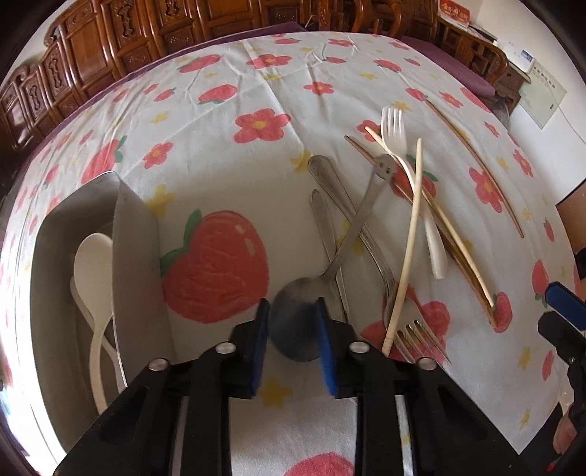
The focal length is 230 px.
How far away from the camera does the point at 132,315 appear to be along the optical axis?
0.09m

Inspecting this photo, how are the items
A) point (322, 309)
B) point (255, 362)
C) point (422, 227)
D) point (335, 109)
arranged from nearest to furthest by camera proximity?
point (255, 362)
point (322, 309)
point (422, 227)
point (335, 109)

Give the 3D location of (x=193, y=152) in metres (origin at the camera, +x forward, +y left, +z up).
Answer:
(0.179, 0.091, 0.089)

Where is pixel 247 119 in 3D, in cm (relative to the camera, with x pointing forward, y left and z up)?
(19.3, 4.5, 12.8)

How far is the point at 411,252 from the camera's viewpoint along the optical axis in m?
0.14

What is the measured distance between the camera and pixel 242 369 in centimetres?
6.9

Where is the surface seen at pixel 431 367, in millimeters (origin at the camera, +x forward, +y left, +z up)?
(60, -49, -42)

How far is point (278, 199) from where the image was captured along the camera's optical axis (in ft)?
0.52

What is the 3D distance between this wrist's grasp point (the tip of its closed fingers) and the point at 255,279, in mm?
29

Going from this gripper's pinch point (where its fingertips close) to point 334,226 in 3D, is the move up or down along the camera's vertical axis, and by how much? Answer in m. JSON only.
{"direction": "up", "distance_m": 0.050}

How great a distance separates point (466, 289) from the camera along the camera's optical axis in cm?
13.0

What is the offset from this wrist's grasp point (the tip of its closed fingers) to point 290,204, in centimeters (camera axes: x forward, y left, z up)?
(2.6, 0.1, 6.6)

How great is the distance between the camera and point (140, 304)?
0.10m

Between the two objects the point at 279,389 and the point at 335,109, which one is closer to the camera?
the point at 279,389

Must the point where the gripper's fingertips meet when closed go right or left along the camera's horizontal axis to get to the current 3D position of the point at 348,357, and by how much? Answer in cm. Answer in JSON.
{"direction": "right", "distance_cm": 2.1}

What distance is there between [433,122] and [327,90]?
13.2cm

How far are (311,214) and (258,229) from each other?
0.124 ft

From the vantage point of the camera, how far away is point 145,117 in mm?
214

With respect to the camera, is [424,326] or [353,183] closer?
[424,326]

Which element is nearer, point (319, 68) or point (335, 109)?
point (335, 109)

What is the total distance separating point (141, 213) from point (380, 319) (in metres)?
0.17

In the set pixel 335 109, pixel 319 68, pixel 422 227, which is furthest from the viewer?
pixel 319 68

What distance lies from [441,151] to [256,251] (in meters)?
0.21

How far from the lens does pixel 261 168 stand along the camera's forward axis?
169 millimetres

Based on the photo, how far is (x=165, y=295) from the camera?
13.4cm

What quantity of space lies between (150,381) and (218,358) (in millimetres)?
27

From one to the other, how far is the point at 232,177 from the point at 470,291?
8.12 inches
